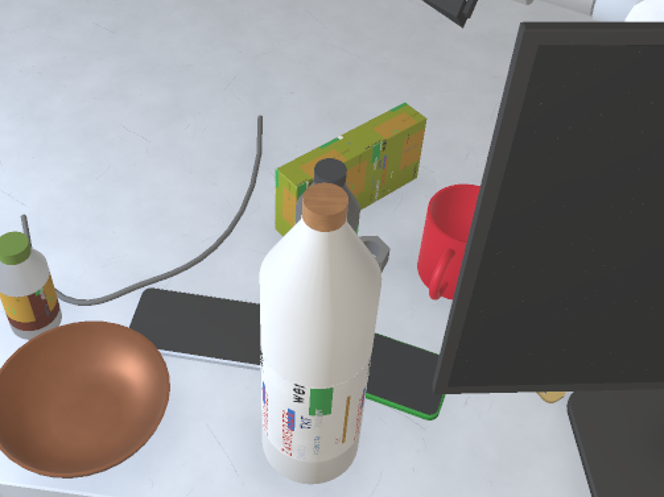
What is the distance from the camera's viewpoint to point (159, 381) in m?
0.795

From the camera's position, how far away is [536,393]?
83.9cm

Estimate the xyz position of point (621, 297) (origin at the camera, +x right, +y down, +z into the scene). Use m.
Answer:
(0.194, 0.033, 0.587)

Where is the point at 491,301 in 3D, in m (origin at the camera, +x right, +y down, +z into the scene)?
(0.107, 0.035, 0.581)

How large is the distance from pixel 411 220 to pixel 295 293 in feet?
1.374

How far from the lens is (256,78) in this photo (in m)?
1.147

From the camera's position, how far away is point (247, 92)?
3.692ft

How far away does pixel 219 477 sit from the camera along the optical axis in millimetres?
763

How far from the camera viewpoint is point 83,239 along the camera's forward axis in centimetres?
94.1

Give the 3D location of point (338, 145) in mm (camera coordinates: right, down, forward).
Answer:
(7, -111, 923)

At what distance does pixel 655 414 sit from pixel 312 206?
448mm

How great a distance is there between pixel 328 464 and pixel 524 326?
23.4 cm

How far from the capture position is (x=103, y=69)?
114.5 cm

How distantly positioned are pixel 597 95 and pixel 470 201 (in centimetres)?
46.4

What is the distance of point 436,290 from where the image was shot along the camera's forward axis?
0.854m

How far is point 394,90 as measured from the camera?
1.144 metres

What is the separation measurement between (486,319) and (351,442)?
207mm
